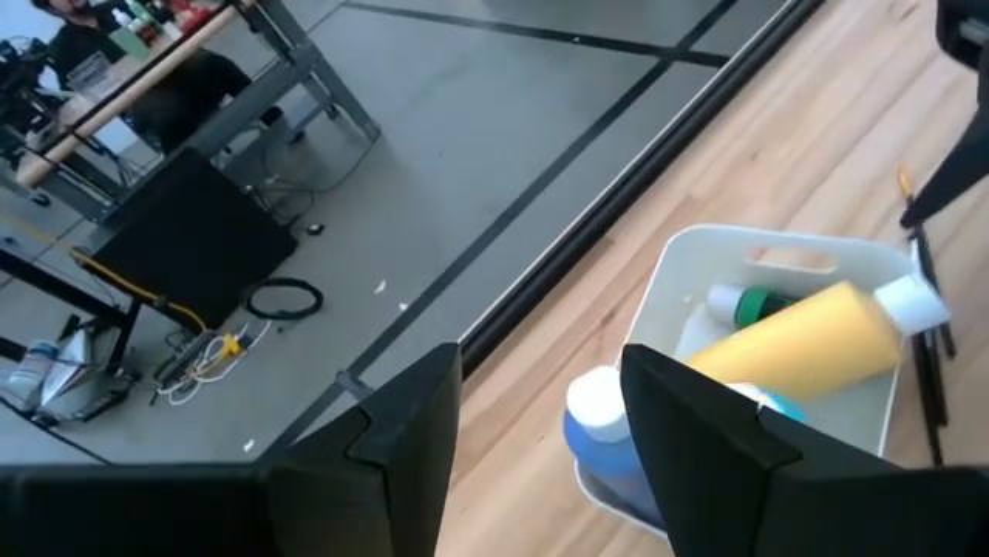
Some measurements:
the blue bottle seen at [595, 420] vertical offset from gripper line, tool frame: 6.6 cm down
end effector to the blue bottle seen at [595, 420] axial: 7.5 cm
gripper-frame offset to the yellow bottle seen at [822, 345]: 15.8 cm right; 6.3 cm down; 13.5 cm forward
